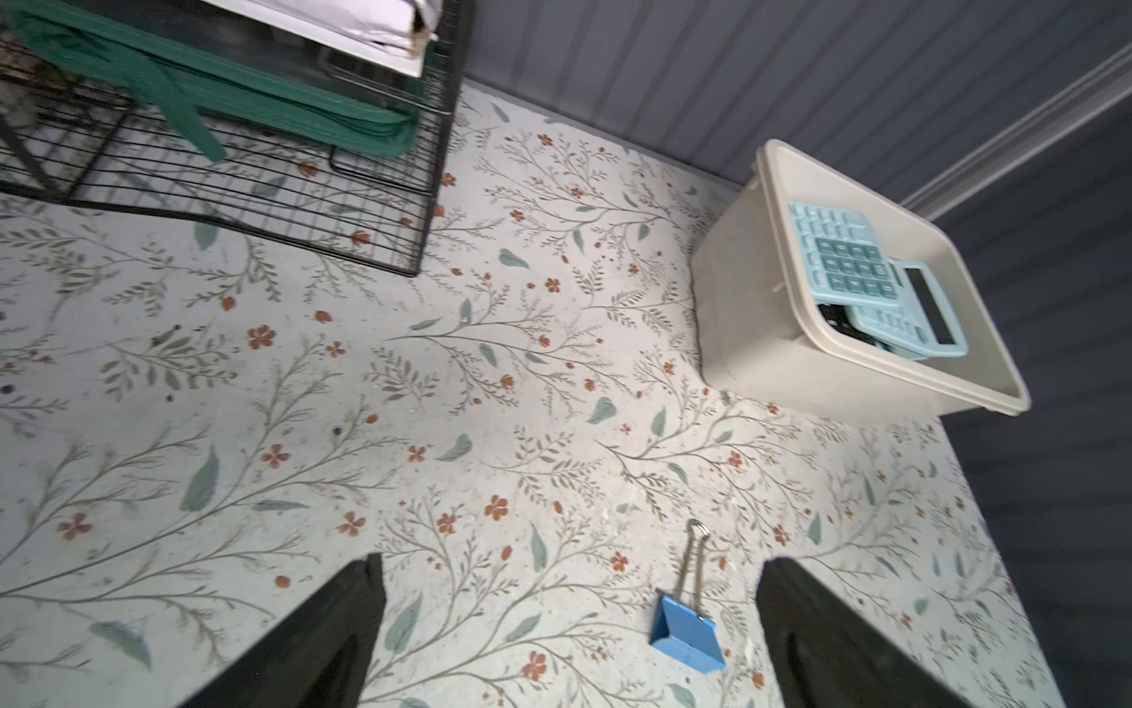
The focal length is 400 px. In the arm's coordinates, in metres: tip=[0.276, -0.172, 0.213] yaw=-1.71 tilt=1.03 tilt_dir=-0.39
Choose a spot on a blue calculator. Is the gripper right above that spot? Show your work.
Blue calculator: pixel (846, 264)
Where the gripper would land: (446, 587)
Error right in the picture ~ 0.315 m
Error up in the picture ~ 0.250 m
Picture right, in the arm's axes = (cos(yaw), sin(yaw)) = (cos(-1.71), sin(-1.71)) = (-0.139, -0.990)
Picture up, in the arm's axes = (-sin(yaw), cos(yaw)) = (0.990, -0.139)
Move = error right * picture right + error up * picture up = 0.315 * (-0.139, -0.990) + 0.250 * (0.990, -0.139) = (0.204, -0.347) m
Goal = tip + move = (0.276, -0.172) + (0.204, -0.347) = (0.480, -0.519) m
Length of the move = sqrt(0.204**2 + (-0.347)**2) = 0.403 m
Lined up (within 0.02 m)? 0.403 >= 0.02, so no
